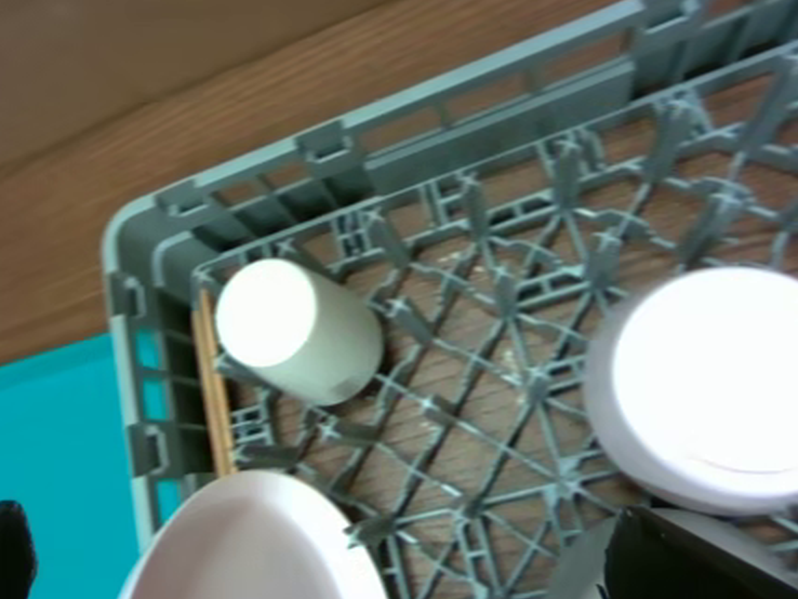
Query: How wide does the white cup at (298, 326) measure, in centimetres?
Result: I'd put it at 6.1 cm.
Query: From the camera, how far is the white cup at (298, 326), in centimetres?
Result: Maybe 30.0 cm.
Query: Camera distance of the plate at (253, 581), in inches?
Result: Maybe 11.4 in.
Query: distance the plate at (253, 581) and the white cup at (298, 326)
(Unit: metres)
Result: It comes to 0.125 m.
